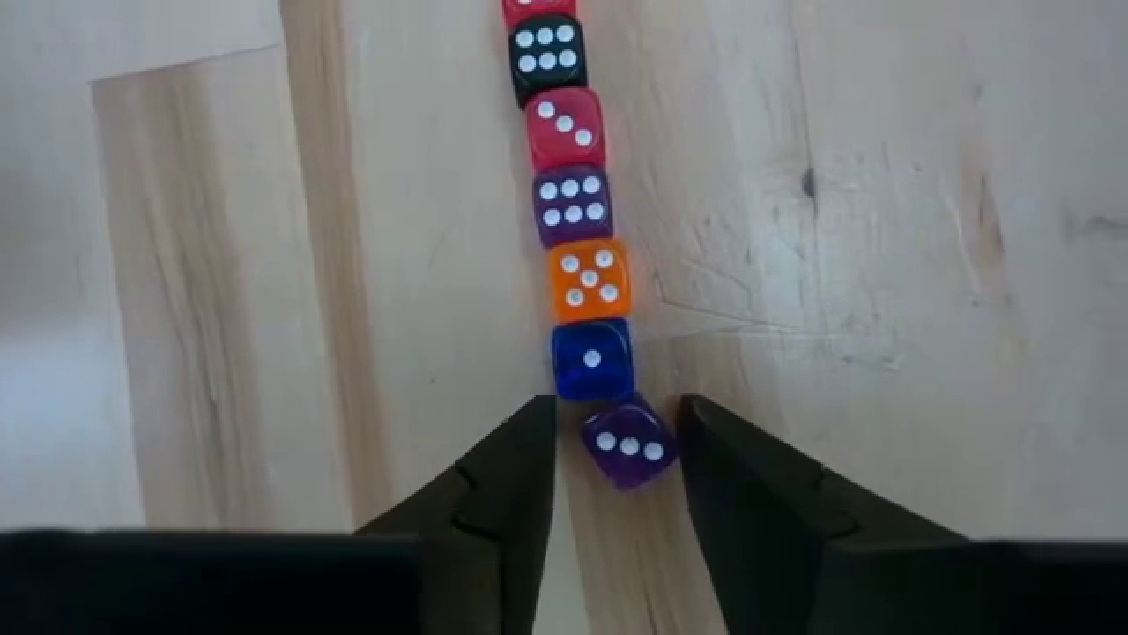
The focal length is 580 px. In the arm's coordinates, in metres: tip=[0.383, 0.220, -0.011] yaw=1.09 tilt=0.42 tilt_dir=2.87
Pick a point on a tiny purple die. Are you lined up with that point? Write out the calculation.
Tiny purple die: at (628, 447)
Where the gripper would land: (622, 416)
Gap right in the picture ≈ 0.001 m
Gap up in the picture ≈ -0.005 m
Picture right, in the arm's axes = (cos(yaw), sin(yaw)) = (cos(1.09), sin(1.09)) = (0.462, 0.887)
Picture up, in the arm's axes = (-sin(yaw), cos(yaw)) = (-0.887, 0.462)
Move = gap right × picture right + gap up × picture up = 0.001 × (0.462, 0.887) + (-0.005) × (-0.887, 0.462) = (0.005, -0.001) m
Goal = tip + move = (0.383, 0.220) + (0.005, -0.001) = (0.388, 0.219) m
Length of the move = √(0.005² + (-0.001)²) = 0.005 m
Lined up (within 0.02 m)? 0.005 < 0.02, so yes
